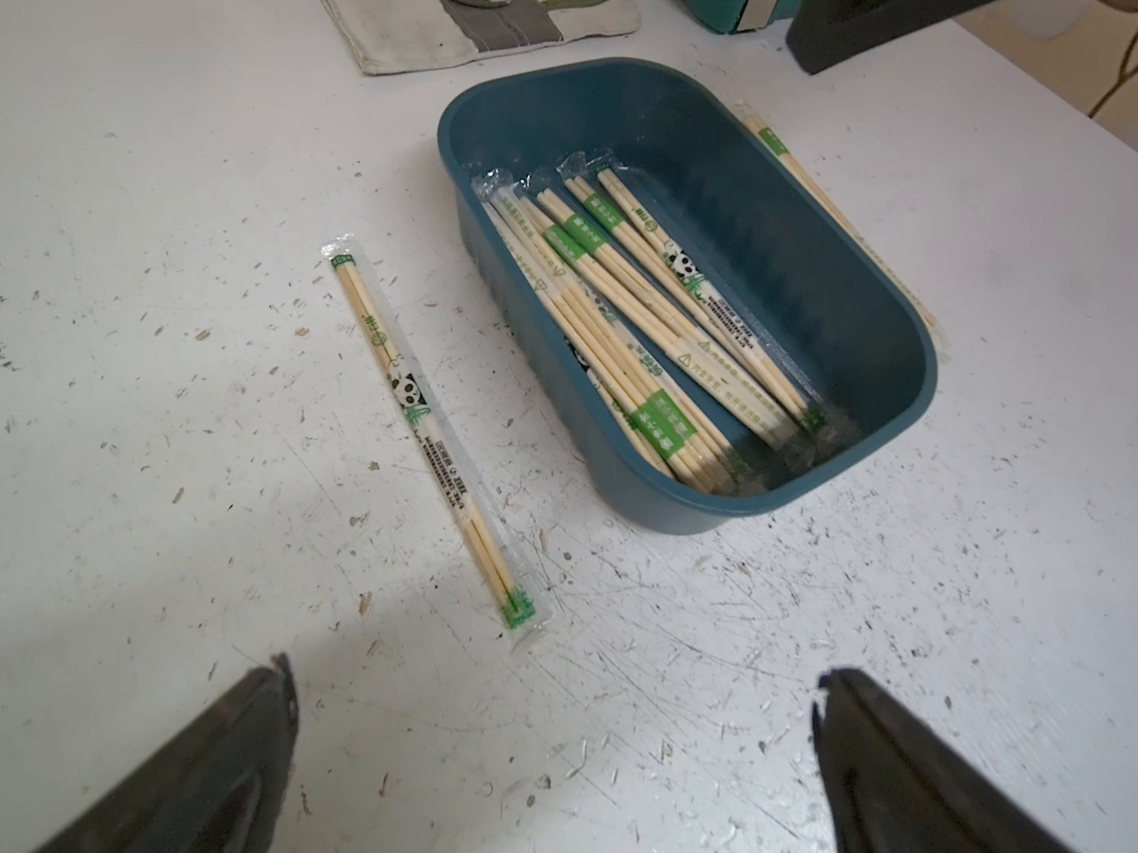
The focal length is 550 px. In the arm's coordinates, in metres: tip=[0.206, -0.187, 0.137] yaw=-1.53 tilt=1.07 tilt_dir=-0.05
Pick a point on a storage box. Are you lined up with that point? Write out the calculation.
Storage box: at (758, 235)
Spot straight below the gripper: (507, 737)
Gap right in the picture ≈ 0.127 m
Gap up in the picture ≈ 0.224 m
Picture right, in the arm's axes = (cos(yaw), sin(yaw)) = (cos(-1.53), sin(-1.53)) = (0.041, -0.999)
Picture up, in the arm's axes = (-sin(yaw), cos(yaw)) = (0.999, 0.041)
Move = gap right * picture right + gap up * picture up = 0.127 * (0.041, -0.999) + 0.224 * (0.999, 0.041) = (0.229, -0.118) m
Goal = tip + move = (0.206, -0.187) + (0.229, -0.118) = (0.435, -0.305) m
Distance to move = sqrt(0.229^2 + (-0.118)^2) = 0.258 m
Lined up (within 0.02 m)? 0.258 >= 0.02, so no
